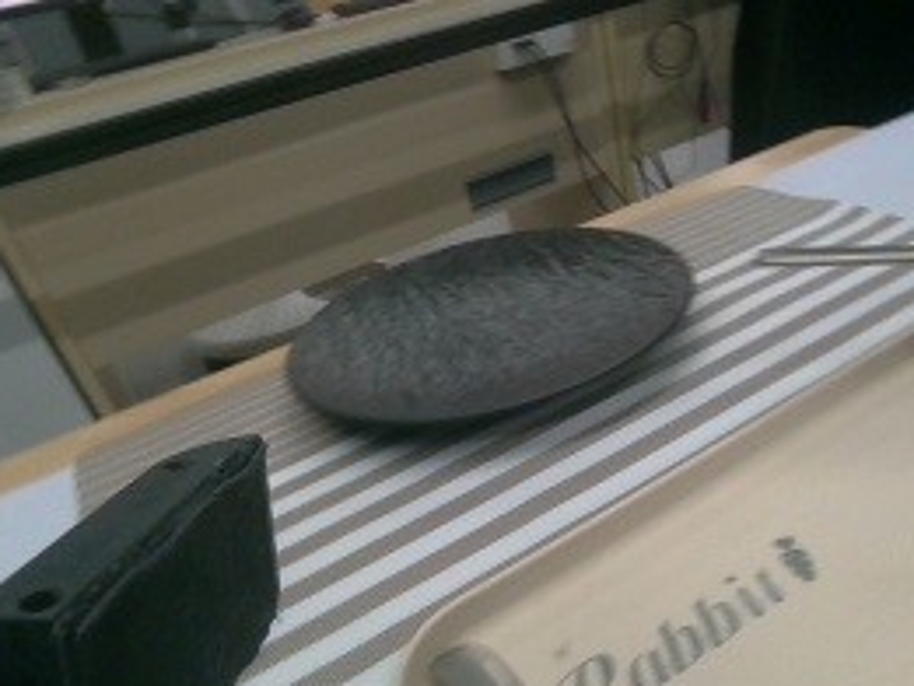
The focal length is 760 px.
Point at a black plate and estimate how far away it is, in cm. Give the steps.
Position in the image: (495, 323)
Edges: (291, 380), (689, 271)
Apparent size = sqrt((689 - 291)^2 + (380 - 271)^2) = 413 px
Actual size ≈ 20.0 cm
Depth = focal length * actual size / apparent size = 760 * 20.0 / 413 = 36.8 cm
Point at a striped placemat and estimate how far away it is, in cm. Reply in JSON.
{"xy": [407, 509], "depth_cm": 29.5}
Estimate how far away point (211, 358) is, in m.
1.920
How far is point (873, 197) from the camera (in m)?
0.474
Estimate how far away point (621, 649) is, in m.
0.216
